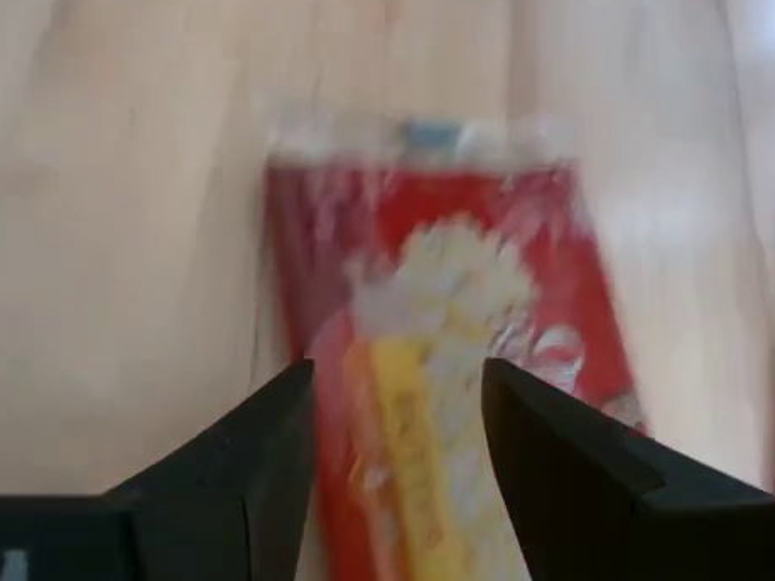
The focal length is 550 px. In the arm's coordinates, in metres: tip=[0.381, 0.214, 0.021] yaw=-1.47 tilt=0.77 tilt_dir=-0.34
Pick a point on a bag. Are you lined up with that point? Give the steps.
Bag: at (443, 316)
Where the gripper would land, going straight down: (372, 389)
Gap right in the picture ≈ 0.020 m
Gap up in the picture ≈ 0.019 m
Picture right, in the arm's axes = (cos(yaw), sin(yaw)) = (cos(-1.47), sin(-1.47)) = (0.101, -0.995)
Picture up, in the arm's axes = (-sin(yaw), cos(yaw)) = (0.995, 0.101)
Move = gap right * picture right + gap up * picture up = 0.020 * (0.101, -0.995) + 0.019 * (0.995, 0.101) = (0.021, -0.018) m
New position = tip + move = (0.381, 0.214) + (0.021, -0.018) = (0.402, 0.196) m
Distance to move = sqrt(0.021^2 + (-0.018)^2) = 0.028 m
Lined up (within 0.02 m)? 0.028 >= 0.02, so no
